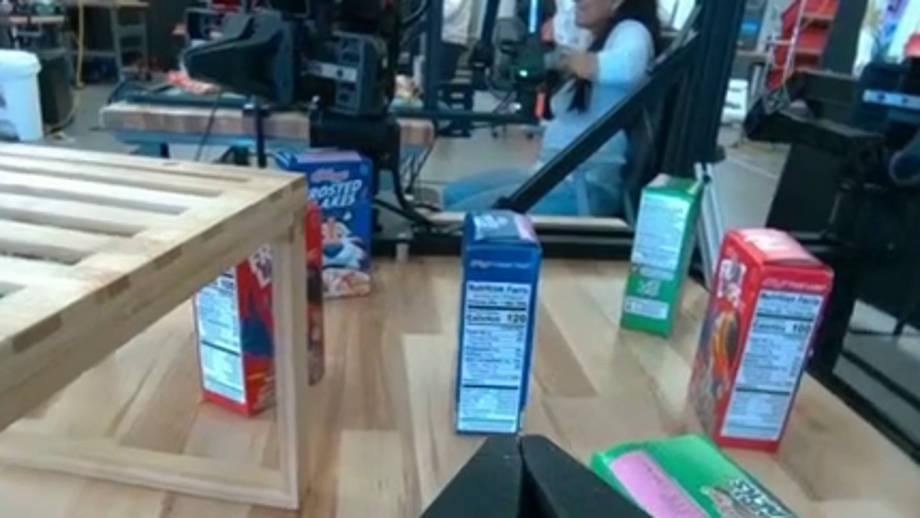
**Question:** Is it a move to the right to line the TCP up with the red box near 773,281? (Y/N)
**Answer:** Y

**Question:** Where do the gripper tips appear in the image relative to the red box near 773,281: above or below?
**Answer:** The gripper tips appear below the red box near 773,281 in the image.

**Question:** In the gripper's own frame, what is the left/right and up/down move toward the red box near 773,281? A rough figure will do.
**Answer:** It's 0.16 meters to the right and 0.04 meters down.

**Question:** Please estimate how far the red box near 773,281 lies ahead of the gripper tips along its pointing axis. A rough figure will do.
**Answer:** Looks like 0.28 meters.

